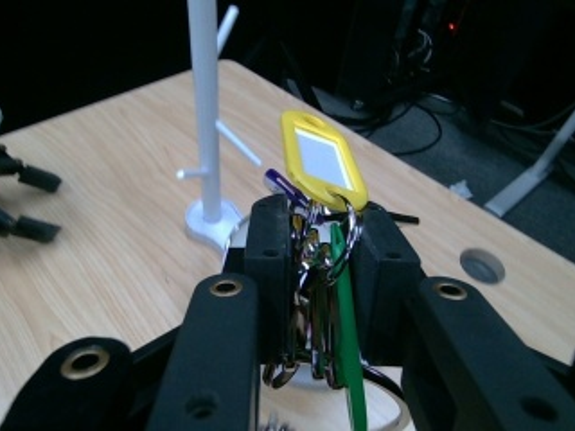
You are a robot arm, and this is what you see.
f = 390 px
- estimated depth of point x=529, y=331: 38.4 centimetres
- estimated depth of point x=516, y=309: 40.0 centimetres
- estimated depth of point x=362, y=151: 55.5 centimetres
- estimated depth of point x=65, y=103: 102.9 centimetres
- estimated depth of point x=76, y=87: 102.7 centimetres
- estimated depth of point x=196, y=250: 41.5 centimetres
